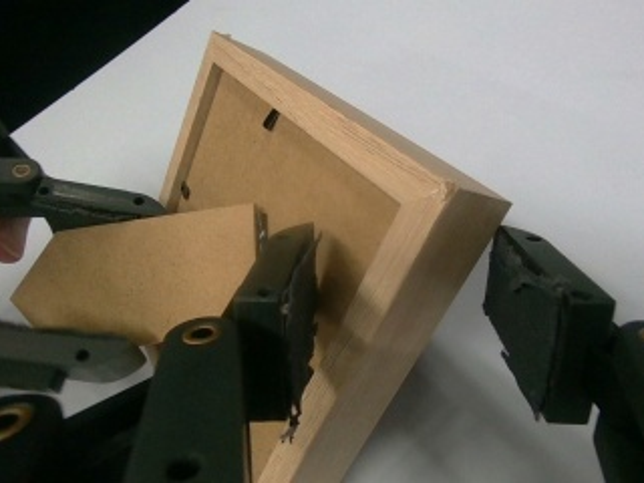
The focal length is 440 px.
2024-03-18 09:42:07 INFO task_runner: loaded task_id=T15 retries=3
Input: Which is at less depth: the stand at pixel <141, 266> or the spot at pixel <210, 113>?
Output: The stand at pixel <141, 266>
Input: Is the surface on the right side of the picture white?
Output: Yes, the surface there is white.
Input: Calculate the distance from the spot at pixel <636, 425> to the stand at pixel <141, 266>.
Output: Approximately 123 mm
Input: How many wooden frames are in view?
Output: There is one wooden frame.
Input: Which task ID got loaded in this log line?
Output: T15
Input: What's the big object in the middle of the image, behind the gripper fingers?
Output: It looks like the back of a picture frame with a light wood border and a brown backing board.
